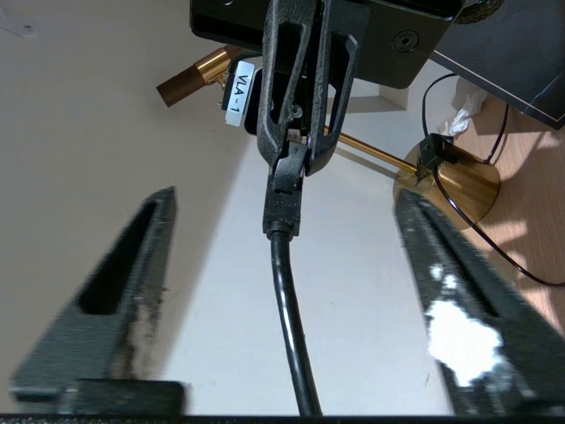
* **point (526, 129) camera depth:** 0.607 m.
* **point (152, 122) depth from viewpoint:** 0.521 m.
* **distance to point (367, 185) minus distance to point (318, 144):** 0.532 m.
